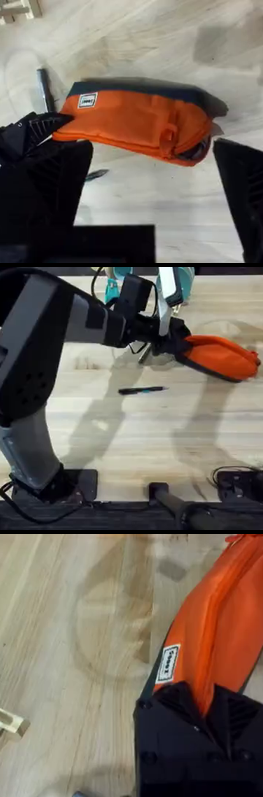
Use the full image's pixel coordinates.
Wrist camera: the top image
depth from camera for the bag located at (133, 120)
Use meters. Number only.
0.303
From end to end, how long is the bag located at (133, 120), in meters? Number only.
0.228
